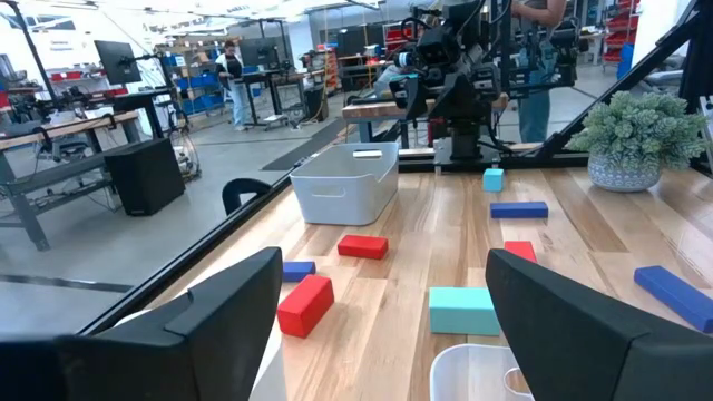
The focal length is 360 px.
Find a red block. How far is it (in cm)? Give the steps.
Location: (303, 307)
Endpoints: (292, 293), (320, 318)
Size in pixels = sqrt((320 - 292)^2 + (318 - 293)^2) = 38 px
Actual size: about 3.8 cm
Depth = focal length * actual size / size in pixels = 360 * 3.8 / 38 = 36.0 cm
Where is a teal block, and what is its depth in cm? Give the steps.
Location: (461, 311)
Endpoints: (464, 287), (464, 333)
Size in pixels = 333 - 287 = 46 px
Actual size: about 4.0 cm
Depth = focal length * actual size / size in pixels = 360 * 4.0 / 46 = 31.3 cm
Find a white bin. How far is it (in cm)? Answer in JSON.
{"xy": [345, 183], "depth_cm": 52.5}
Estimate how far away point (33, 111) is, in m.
3.160
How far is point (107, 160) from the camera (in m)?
3.006
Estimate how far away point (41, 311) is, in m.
2.005
